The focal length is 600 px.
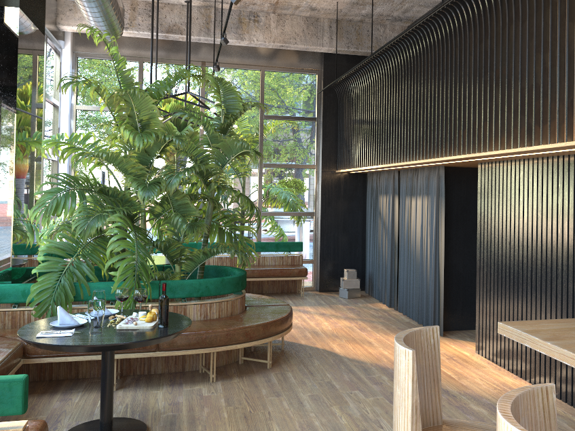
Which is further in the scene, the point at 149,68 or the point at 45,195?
the point at 149,68

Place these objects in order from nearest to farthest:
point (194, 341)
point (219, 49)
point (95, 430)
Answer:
point (95, 430), point (194, 341), point (219, 49)

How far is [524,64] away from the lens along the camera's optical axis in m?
4.50

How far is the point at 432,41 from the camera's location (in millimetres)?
6166

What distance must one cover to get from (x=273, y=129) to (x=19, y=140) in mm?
5074

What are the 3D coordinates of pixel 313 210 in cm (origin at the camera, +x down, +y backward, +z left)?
(-10, -1039, -46)

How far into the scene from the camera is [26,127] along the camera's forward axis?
592 centimetres

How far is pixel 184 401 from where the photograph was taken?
16.4 ft

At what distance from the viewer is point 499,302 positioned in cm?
582

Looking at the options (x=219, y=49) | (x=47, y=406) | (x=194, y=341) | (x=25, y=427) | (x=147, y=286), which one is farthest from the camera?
(x=219, y=49)

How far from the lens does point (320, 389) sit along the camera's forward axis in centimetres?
523

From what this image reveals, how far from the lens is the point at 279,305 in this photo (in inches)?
259

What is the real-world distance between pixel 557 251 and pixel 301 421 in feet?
8.18

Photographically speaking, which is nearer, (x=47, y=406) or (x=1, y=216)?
(x=47, y=406)

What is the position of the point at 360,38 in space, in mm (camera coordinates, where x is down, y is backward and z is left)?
(-2853, -9506, -1157)

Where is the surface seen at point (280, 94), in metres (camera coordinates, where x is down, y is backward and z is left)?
(-2.05, -10.22, 0.13)

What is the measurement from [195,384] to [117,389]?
0.64 metres

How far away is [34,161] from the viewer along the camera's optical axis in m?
6.29

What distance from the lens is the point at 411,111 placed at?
689 cm

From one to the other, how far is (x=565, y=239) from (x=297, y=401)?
8.36 ft

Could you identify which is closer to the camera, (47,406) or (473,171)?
(47,406)

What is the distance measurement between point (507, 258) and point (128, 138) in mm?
3917

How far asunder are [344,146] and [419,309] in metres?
3.20
